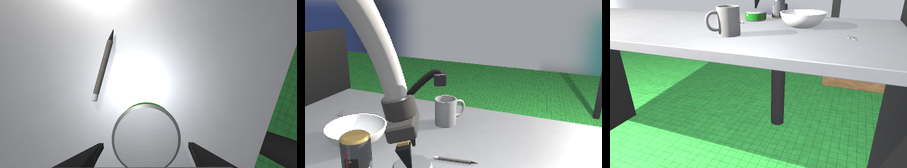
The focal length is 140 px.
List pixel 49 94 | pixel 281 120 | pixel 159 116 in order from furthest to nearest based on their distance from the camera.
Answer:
pixel 281 120 → pixel 49 94 → pixel 159 116

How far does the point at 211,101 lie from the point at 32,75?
26.5 centimetres

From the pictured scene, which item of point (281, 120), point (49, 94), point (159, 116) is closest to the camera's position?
point (159, 116)

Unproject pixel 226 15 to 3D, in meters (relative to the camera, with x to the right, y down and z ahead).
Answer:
(0.118, -0.104, 0.219)

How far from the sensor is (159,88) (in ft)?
0.695

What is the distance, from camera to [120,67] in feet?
0.699

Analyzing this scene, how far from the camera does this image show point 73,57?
0.213 m

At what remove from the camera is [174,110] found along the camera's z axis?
0.689 ft

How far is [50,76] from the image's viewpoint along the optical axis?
211mm

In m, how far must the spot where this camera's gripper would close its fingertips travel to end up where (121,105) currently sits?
0.074

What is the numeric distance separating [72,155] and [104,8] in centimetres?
21.9

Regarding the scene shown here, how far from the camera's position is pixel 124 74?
0.697 ft

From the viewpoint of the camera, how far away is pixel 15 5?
0.712ft

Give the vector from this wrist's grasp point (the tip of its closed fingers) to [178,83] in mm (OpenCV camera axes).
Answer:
(48, -66, 58)

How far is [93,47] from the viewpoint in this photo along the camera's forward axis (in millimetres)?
214

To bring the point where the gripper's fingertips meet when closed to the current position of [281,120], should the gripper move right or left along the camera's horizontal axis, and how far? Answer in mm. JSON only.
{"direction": "right", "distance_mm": 916}

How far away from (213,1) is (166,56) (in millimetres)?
112

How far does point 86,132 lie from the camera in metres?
0.207

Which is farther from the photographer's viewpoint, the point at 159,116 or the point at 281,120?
the point at 281,120

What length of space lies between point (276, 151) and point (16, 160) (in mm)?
641

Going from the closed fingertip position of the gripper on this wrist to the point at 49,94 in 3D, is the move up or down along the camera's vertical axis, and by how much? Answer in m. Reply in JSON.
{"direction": "up", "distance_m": 0.049}

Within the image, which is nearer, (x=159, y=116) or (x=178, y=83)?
(x=159, y=116)

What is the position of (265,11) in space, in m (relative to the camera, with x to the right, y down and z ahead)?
(0.179, -0.111, 0.220)

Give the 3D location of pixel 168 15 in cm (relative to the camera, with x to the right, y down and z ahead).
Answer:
(3.0, -10.4, 21.8)

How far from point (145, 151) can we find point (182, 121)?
7.0 centimetres

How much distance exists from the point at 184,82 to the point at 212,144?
0.323ft
